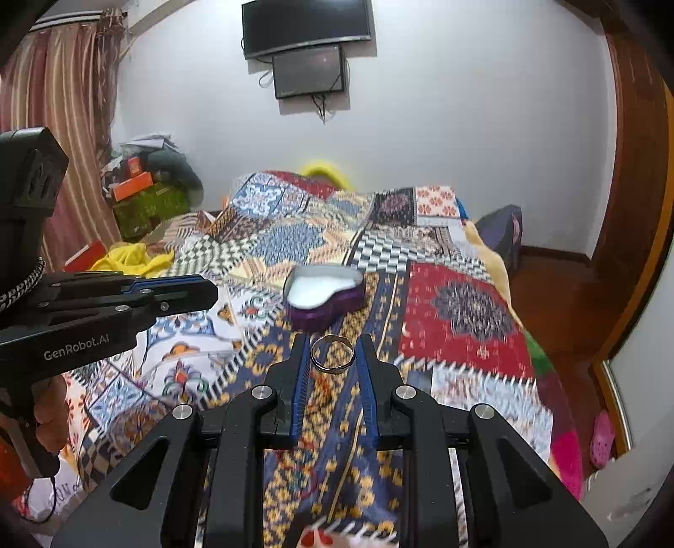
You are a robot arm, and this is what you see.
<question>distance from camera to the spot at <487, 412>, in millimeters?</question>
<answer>61 millimeters</answer>
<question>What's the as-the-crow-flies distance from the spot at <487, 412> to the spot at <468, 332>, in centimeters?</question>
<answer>21.6 centimeters</answer>
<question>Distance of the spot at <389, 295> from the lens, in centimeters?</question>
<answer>32.5 centimeters</answer>
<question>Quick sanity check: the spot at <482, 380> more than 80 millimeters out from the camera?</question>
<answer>yes</answer>
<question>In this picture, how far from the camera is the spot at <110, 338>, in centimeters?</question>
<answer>7.4 centimeters</answer>
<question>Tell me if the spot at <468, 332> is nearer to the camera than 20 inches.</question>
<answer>yes</answer>
